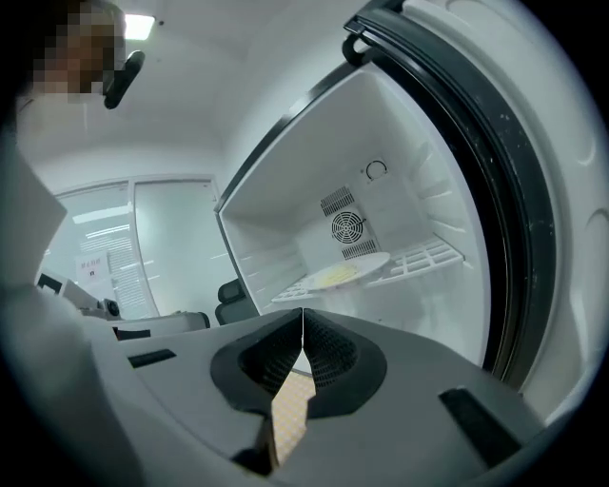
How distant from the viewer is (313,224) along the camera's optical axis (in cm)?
40.9

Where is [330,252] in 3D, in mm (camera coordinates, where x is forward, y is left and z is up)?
(396, -74, -34)

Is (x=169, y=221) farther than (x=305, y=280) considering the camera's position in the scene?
Yes

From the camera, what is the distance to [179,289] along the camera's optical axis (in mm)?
950

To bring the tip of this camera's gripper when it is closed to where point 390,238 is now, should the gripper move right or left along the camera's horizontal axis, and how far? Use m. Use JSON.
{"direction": "right", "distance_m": 0.204}

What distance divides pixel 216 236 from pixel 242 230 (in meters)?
1.295

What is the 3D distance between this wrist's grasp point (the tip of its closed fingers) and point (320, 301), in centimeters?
35.9

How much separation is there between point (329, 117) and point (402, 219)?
247mm

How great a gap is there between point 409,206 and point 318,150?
220mm

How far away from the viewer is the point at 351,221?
1.112 ft

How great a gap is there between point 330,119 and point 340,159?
12.0 centimetres

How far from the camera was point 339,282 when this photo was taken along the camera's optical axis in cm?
21.6

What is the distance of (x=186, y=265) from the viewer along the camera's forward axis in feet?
3.503

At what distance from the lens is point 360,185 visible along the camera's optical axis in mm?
315

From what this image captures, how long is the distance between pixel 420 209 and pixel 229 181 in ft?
6.429

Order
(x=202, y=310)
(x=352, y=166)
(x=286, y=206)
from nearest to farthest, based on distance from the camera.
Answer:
(x=352, y=166) < (x=286, y=206) < (x=202, y=310)

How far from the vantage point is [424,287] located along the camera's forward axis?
0.273m

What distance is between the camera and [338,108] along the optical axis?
144mm

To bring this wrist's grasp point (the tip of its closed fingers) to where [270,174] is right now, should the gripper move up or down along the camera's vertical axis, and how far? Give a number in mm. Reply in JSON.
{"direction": "up", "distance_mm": 170}

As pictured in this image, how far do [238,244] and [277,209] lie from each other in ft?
0.509

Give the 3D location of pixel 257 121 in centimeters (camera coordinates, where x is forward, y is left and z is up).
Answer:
(118.0, 47.4, 121.1)

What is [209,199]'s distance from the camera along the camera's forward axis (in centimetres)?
145.0

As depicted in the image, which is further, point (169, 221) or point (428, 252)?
point (169, 221)

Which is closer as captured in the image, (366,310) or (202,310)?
(366,310)

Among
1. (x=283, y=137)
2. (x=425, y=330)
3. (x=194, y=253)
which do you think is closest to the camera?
(x=283, y=137)

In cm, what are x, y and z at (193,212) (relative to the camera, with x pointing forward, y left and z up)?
(126.8, 114.5, 29.0)

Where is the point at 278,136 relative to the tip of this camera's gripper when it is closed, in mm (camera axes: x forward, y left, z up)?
(64, 28, 195)
